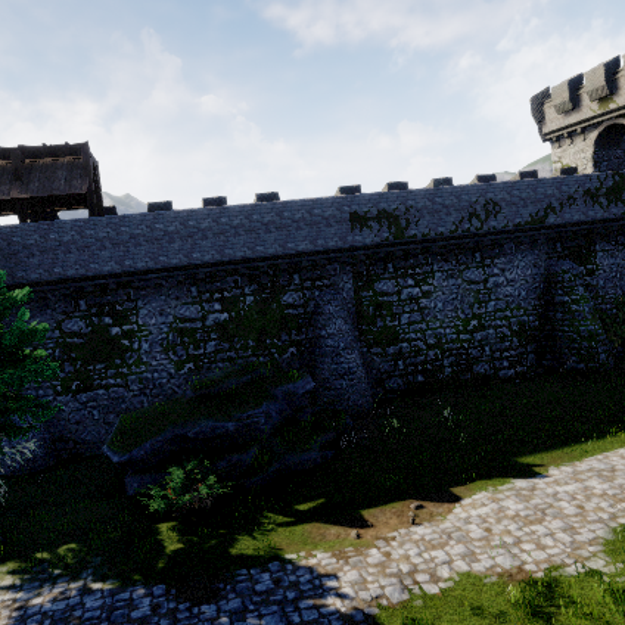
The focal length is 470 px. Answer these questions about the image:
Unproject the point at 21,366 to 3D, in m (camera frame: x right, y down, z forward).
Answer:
(-8.37, 1.52, 12.88)

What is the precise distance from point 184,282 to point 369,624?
1524 centimetres

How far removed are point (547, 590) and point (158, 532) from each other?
9646 mm

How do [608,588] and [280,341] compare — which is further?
[280,341]

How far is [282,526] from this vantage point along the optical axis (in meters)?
14.2

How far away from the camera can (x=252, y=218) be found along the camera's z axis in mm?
21662

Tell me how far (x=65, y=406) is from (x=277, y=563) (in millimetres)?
13194

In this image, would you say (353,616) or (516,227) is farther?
(516,227)

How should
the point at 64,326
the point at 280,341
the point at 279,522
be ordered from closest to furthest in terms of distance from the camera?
the point at 279,522, the point at 64,326, the point at 280,341

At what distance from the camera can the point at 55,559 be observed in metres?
12.8

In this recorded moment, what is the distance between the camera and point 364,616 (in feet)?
34.7

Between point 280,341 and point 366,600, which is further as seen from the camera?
point 280,341

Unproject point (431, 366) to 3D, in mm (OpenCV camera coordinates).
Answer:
(5996, 2616, 25728)

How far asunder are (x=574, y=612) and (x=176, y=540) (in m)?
9.29

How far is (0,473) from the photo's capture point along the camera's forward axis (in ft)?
63.5

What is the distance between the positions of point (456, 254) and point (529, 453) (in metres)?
11.1

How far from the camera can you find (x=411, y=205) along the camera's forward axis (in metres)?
24.0

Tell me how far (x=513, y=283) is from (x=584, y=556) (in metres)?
16.9

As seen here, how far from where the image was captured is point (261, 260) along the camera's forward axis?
22060mm

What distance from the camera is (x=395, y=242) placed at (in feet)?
78.4

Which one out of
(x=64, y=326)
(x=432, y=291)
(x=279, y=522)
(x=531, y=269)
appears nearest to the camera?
(x=279, y=522)

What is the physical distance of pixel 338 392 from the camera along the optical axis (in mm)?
22531

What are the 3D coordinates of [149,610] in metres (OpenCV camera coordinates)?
(-3.65, 6.51, 10.75)
